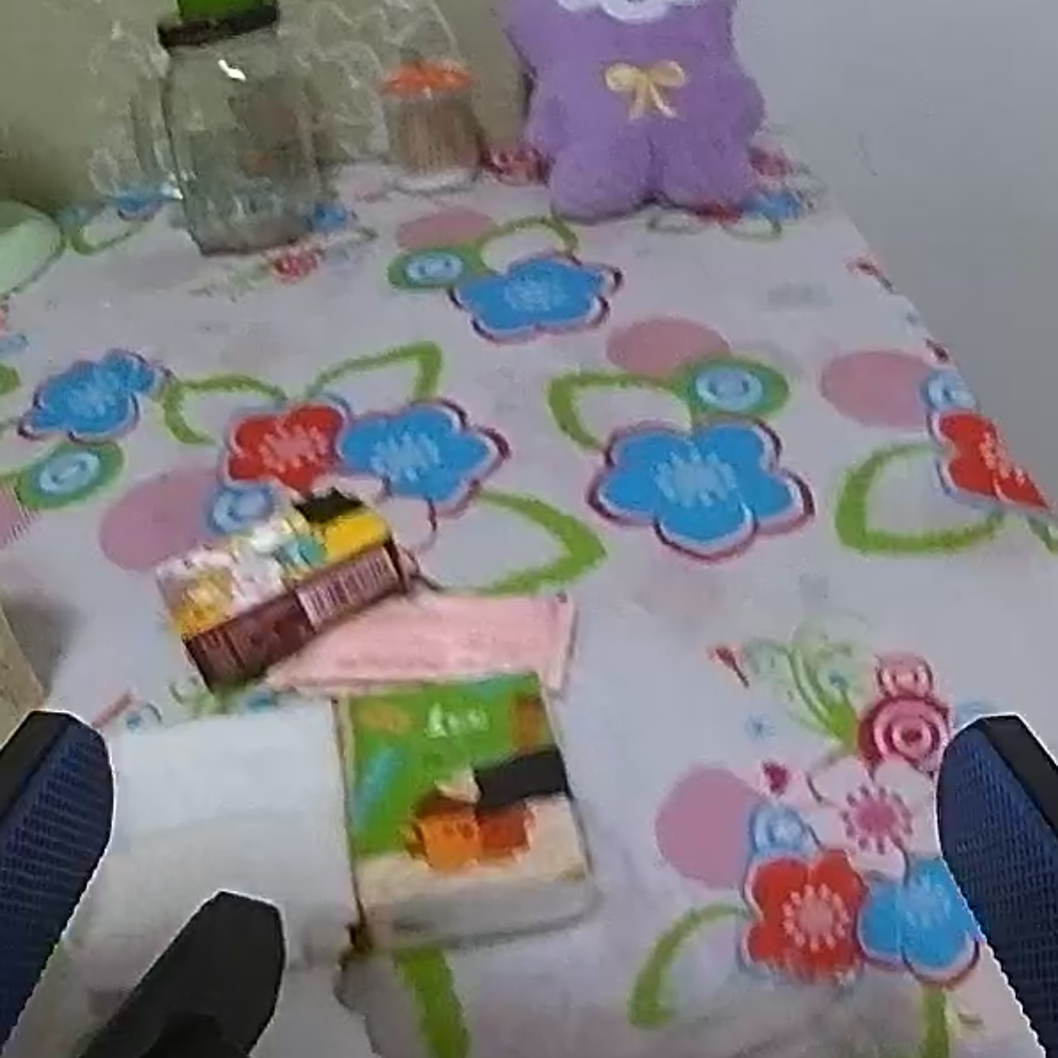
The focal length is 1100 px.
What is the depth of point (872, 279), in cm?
52.1
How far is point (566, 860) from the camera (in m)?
0.239
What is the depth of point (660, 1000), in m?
0.227
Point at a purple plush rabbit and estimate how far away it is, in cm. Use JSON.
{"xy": [622, 7], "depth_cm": 58.6}
